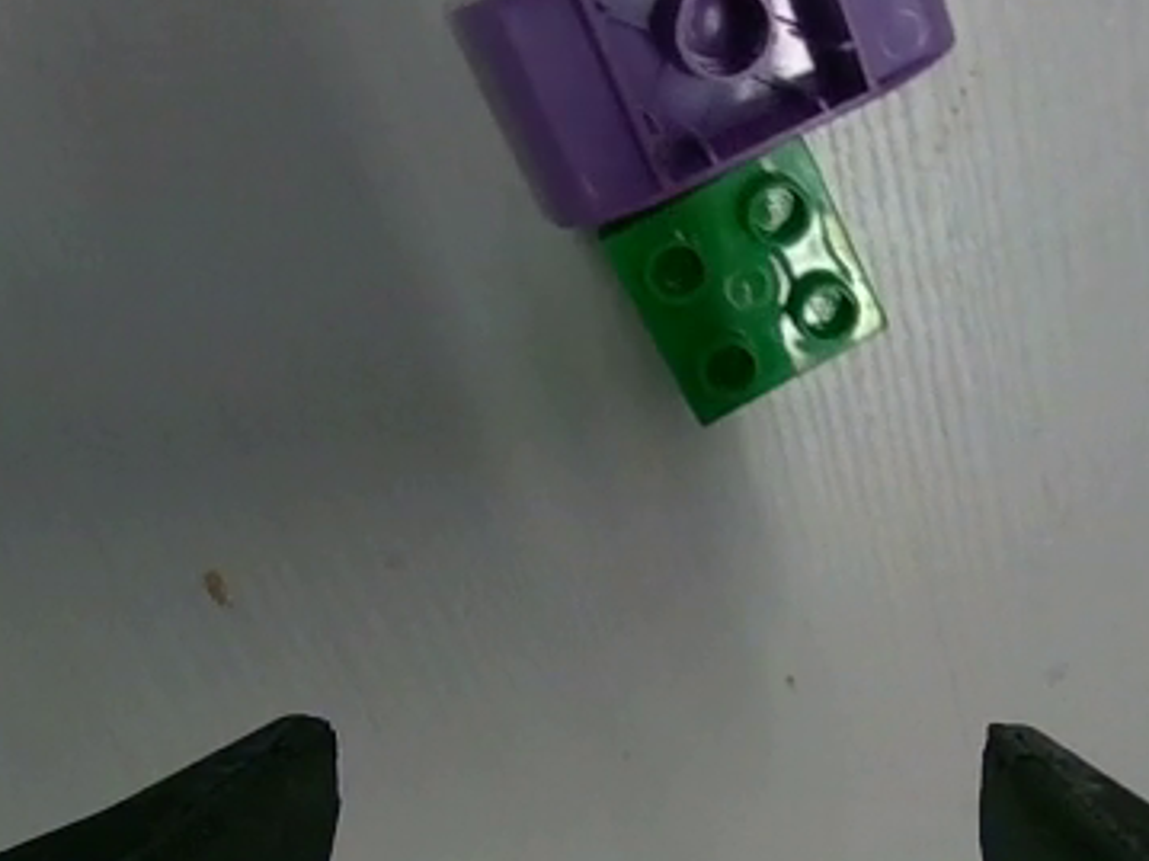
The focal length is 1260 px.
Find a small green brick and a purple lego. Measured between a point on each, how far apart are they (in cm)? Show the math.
Small green brick: pixel (744, 276), depth ≈ 17.8 cm
Purple lego: pixel (660, 59), depth ≈ 16.2 cm
Offset in the image plane ≈ 2.7 cm
Depth offset = 17.8 - 16.2 = 1.6 cm
Total distance = sqrt(offset in the image plane^2 + depth offset^2) = sqrt(2.7^2 + 1.6^2) = 3.1 cm
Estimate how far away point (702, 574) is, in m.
0.221
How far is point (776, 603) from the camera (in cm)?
22.5
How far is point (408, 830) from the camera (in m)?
0.237
